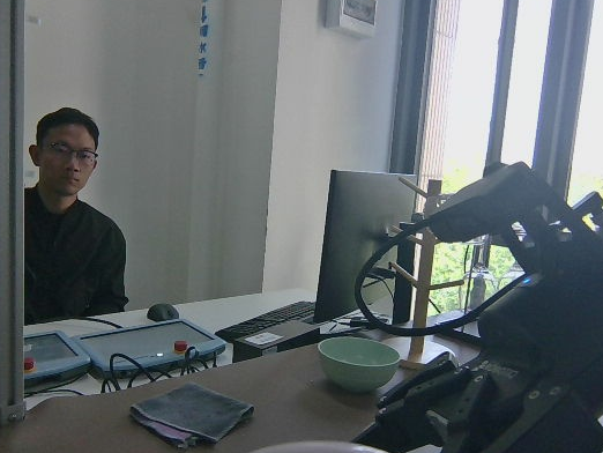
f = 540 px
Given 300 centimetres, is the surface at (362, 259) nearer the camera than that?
yes
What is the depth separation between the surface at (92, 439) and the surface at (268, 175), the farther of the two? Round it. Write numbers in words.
one hundred ninety-five centimetres
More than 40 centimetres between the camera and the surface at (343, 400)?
yes
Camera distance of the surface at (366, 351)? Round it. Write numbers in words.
ninety-two centimetres
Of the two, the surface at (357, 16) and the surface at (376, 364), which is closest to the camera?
the surface at (376, 364)
